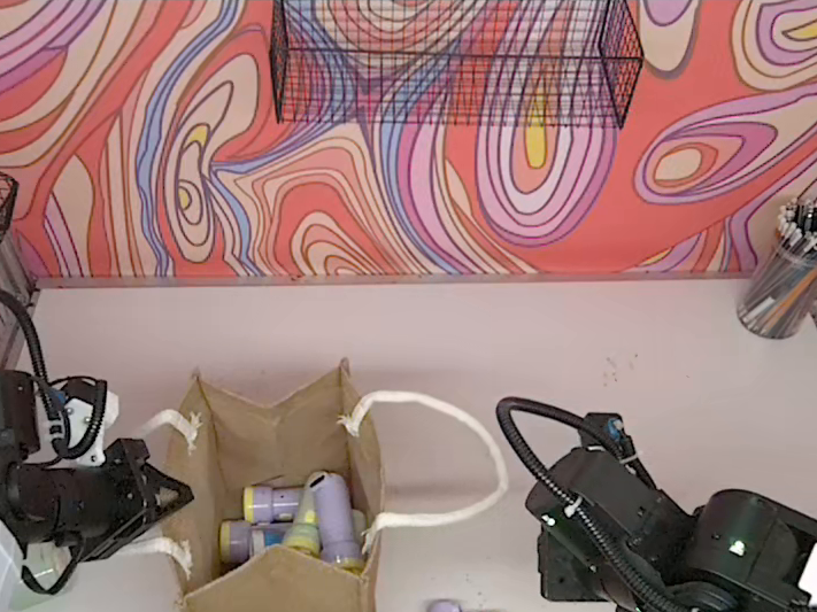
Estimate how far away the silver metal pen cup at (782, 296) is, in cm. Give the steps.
Opposite edges: (757, 336), (806, 255)
Real size ≈ 12.8 cm
Size in pixels = √((806 - 757)² + (336 - 255)²) = 95 px
Focal length ≈ 840 px
Depth = focal length · real size / size in pixels = 840 · 12.8 / 95 = 113.2 cm
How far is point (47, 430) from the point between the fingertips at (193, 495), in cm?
14.2
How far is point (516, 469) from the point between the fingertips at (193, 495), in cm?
34.4
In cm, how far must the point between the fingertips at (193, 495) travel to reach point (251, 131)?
52.0
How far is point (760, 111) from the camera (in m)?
1.049
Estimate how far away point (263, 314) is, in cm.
131.5
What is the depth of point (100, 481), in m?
0.666
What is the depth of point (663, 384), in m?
1.116
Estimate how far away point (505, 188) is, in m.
1.158
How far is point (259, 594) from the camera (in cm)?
70.6
